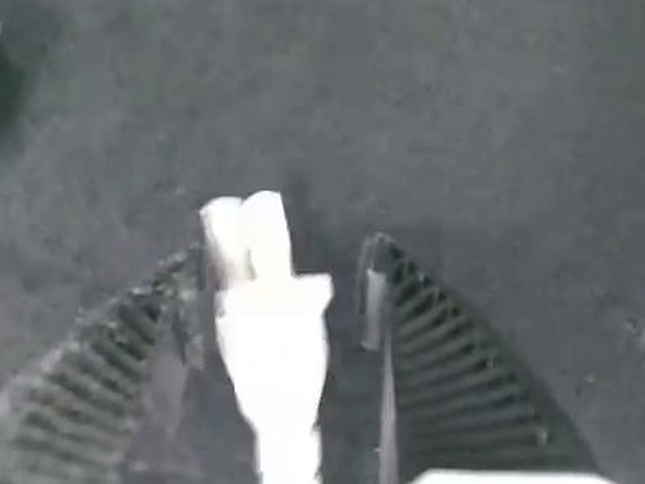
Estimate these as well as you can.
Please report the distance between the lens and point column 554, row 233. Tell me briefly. 0.132 meters.
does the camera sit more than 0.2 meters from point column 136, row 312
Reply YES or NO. NO
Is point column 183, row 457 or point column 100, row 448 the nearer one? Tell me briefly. Point column 100, row 448 is in front.
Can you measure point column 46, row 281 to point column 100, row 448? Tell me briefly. The distance is about 0.047 meters.
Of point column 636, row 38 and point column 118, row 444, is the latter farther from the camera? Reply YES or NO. NO
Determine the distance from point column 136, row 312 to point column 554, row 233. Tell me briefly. About 0.073 meters.
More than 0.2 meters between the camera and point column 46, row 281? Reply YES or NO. NO
